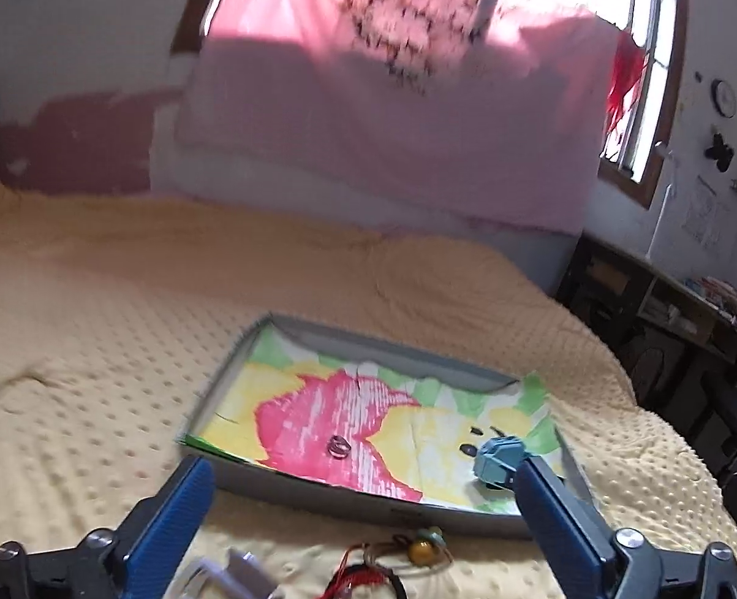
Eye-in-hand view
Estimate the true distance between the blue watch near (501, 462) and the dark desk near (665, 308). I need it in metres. 1.124 metres
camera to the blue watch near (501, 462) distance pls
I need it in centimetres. 27.9 centimetres
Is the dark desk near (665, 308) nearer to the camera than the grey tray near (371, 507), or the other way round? the grey tray
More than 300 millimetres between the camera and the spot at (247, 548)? no
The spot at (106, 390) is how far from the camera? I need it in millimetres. 271 millimetres
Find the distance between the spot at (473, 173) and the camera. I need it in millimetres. 1091 millimetres
